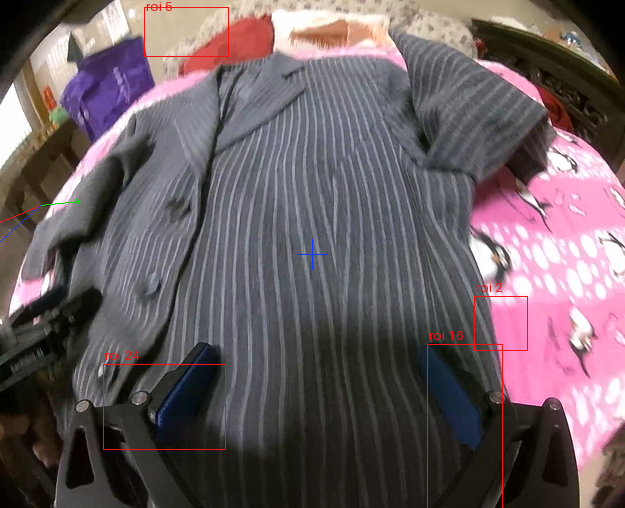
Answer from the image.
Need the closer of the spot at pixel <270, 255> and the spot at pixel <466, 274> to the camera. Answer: the spot at pixel <466, 274>
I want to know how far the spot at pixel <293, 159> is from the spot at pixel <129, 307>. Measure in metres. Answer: 0.158 m
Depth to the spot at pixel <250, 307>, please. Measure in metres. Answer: 0.118 m
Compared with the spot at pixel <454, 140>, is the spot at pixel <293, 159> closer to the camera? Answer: no
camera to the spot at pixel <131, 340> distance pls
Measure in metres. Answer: 0.103 m
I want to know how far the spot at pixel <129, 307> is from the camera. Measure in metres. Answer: 0.118 m
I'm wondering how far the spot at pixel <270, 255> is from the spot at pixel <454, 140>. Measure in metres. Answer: 0.125 m
